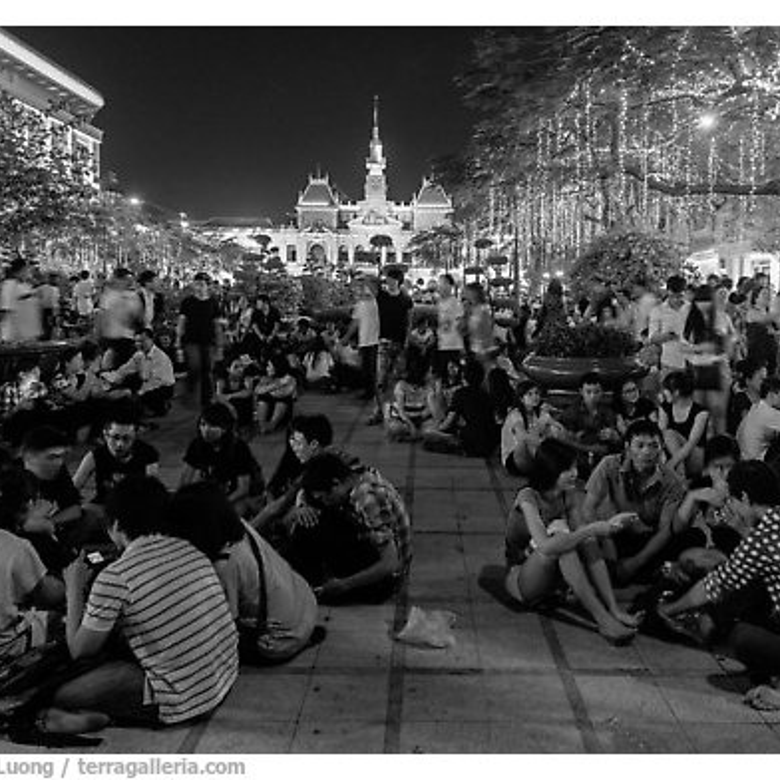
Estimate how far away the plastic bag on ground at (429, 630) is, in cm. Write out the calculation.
Edge pixels: (396, 633), (455, 642)
Actual span ≈ 27.8 cm
Span in the image = √((455 - 396)² + (642 - 633)²) = 60 px
Focal length ≈ 1010 px
Depth = focal length × actual span / span in the image = 1010 × 27.8 / 60 = 468.0 cm
